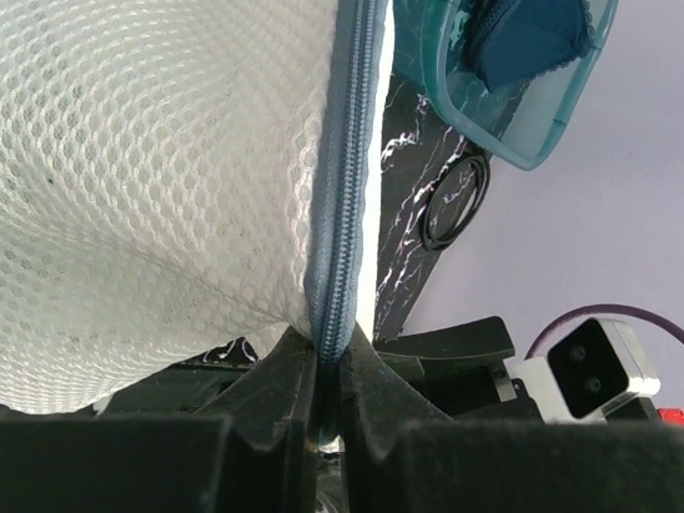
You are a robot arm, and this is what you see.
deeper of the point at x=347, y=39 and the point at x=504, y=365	The point at x=504, y=365.
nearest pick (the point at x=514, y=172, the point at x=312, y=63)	The point at x=312, y=63.
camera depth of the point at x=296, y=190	11.1 centimetres.
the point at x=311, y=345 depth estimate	11.5 centimetres.
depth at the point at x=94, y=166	12.7 centimetres.
